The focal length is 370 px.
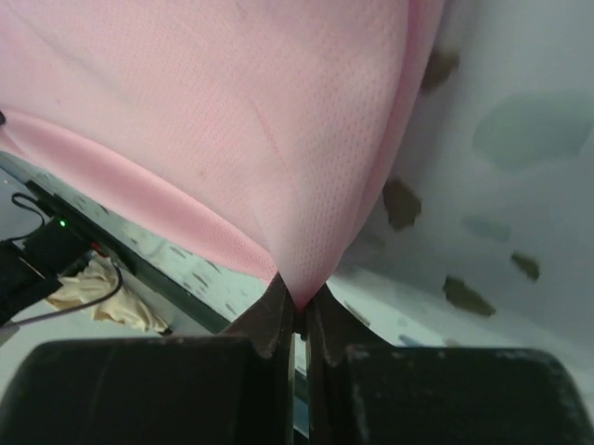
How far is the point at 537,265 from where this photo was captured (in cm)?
9.1

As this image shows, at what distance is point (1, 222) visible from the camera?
71.4 centimetres

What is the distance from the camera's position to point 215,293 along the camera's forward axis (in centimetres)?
33.7

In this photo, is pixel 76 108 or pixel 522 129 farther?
pixel 76 108

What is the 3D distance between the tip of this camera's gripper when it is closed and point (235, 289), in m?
0.146

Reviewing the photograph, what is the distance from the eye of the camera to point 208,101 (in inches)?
4.29

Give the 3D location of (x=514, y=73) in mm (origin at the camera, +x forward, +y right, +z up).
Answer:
(63, 37, 27)

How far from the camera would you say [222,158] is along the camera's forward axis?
12.1 centimetres

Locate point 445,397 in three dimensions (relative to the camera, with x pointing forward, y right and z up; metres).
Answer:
(0.031, 0.012, -0.014)

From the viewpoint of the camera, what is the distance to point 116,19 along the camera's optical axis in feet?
0.350

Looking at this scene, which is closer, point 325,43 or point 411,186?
point 325,43

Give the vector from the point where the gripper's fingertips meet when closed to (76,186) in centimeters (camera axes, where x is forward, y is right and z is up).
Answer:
(3.5, -11.5, 3.9)

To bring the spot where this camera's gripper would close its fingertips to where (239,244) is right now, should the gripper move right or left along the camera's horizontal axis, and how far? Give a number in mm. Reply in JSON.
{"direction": "left", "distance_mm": 25}

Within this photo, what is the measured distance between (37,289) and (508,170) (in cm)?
54.0

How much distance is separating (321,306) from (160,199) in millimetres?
101

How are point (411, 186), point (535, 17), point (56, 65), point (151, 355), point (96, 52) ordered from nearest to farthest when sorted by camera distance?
point (151, 355) → point (535, 17) → point (411, 186) → point (96, 52) → point (56, 65)

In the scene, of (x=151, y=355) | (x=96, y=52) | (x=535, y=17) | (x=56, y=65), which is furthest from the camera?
(x=56, y=65)

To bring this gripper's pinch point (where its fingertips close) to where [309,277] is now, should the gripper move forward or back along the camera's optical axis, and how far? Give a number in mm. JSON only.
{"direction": "back", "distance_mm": 38}

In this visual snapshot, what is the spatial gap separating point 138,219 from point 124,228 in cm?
23.0

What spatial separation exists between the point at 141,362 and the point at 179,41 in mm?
95

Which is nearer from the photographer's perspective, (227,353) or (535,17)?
(227,353)

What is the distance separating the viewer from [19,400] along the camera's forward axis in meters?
0.031

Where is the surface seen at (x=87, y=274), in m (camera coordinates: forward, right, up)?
(0.743, -0.445, -0.096)

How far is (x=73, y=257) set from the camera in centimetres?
48.7

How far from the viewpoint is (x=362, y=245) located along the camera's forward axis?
132 mm

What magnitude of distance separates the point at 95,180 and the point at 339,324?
151 millimetres

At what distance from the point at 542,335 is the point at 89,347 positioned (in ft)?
0.394
